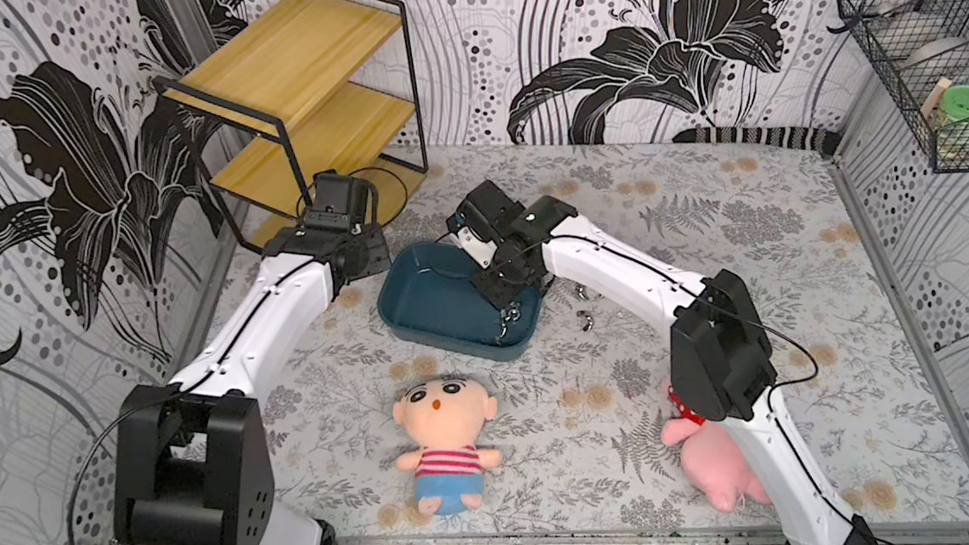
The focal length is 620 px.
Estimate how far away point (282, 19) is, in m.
0.94
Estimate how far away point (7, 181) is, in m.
0.67
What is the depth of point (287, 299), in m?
0.56
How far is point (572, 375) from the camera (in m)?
0.94
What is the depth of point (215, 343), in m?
0.50
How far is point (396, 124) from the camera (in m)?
1.04
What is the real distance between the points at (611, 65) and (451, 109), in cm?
31.7
